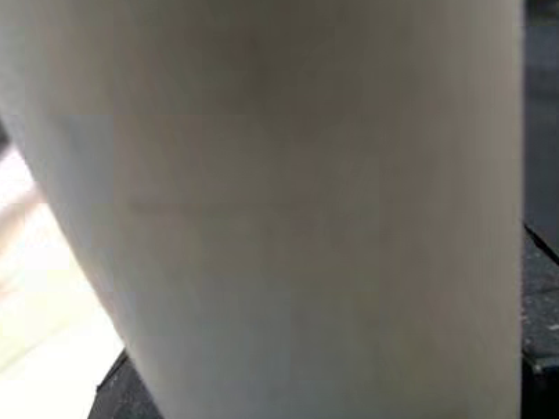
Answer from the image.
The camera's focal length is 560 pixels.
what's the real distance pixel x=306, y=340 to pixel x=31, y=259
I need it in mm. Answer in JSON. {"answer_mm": 291}
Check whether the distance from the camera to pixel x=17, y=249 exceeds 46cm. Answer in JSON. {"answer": false}
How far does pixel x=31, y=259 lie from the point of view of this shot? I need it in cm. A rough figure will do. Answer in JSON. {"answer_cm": 31}
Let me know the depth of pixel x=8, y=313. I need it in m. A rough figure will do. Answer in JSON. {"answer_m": 0.28}
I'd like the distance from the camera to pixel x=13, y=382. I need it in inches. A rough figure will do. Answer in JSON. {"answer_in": 10}
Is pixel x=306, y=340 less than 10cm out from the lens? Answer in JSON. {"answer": true}
